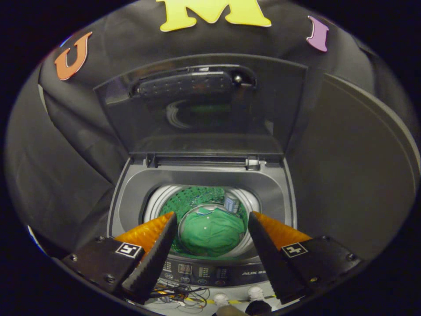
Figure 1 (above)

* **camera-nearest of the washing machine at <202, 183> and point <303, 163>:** Point <303, 163>
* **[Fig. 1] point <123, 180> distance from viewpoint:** 0.303 meters
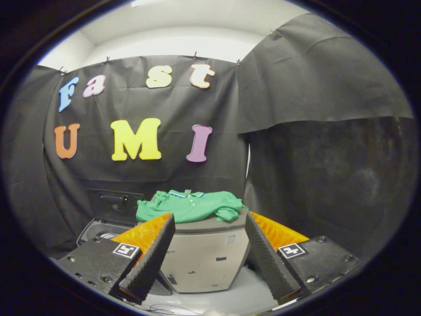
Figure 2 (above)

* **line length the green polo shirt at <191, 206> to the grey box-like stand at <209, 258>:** 0.263 meters
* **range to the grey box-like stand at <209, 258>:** 0.406 meters
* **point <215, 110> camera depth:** 0.995 meters
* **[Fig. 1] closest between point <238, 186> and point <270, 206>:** Point <270, 206>
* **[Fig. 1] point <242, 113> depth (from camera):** 0.210 meters
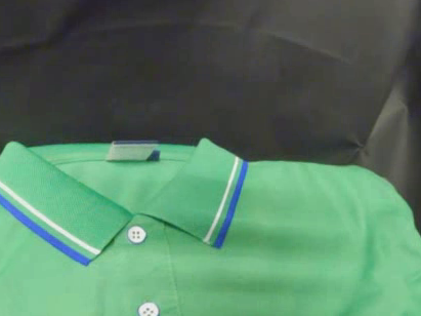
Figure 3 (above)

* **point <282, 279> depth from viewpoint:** 0.148 meters
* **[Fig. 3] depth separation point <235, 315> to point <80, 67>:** 0.369 meters
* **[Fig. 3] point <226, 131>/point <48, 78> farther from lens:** Point <226, 131>
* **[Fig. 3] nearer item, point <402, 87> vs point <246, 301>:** Point <246, 301>
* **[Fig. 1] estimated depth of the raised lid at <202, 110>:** 0.212 meters
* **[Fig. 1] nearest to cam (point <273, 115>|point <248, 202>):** Point <273, 115>
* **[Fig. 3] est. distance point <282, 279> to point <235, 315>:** 0.032 meters
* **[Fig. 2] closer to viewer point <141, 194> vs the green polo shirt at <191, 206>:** The green polo shirt at <191, 206>
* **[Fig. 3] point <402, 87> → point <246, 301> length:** 0.540 meters
